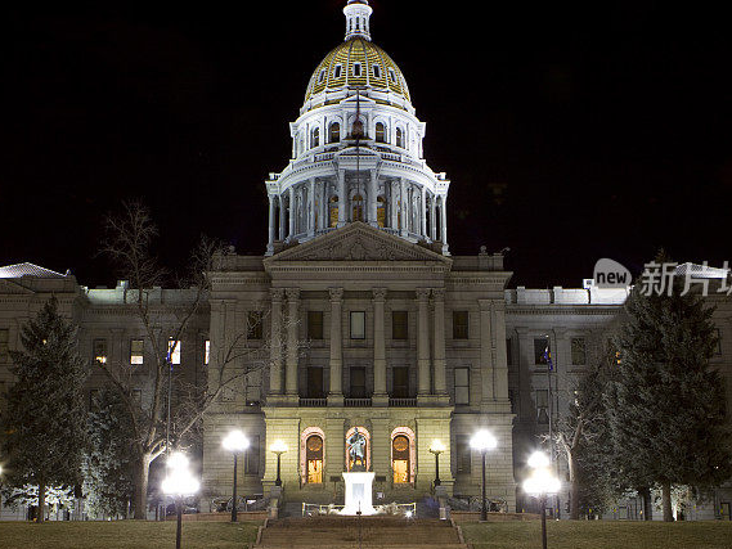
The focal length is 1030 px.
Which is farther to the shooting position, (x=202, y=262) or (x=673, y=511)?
(x=673, y=511)

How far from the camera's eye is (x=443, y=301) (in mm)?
61160

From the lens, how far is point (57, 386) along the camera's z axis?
52953mm

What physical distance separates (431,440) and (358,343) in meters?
7.44

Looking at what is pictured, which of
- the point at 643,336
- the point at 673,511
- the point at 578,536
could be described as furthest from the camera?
the point at 673,511

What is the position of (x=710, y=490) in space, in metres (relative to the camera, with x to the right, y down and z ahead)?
(16.35, 10.25, 49.03)

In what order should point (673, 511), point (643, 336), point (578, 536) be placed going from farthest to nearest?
point (673, 511)
point (643, 336)
point (578, 536)

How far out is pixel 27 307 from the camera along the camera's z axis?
218 ft

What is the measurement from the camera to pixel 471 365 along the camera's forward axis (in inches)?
2452

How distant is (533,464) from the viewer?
37.8 m

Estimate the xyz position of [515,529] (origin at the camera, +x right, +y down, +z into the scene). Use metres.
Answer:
(5.62, 9.60, 38.95)

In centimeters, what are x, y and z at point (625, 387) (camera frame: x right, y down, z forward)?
(1282, 559, 5101)

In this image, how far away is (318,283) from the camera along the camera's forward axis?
201 ft

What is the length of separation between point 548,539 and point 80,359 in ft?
94.8

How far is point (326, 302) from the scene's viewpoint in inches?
2438

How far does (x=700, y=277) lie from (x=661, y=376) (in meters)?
25.0

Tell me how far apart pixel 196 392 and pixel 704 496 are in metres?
29.5

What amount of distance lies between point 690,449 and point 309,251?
81.3ft

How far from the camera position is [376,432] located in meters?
58.6

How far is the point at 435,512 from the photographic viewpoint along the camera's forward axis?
50845 mm

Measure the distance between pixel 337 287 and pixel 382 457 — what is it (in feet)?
34.0

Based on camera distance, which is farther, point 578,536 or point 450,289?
point 450,289

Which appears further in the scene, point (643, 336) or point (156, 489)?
point (156, 489)
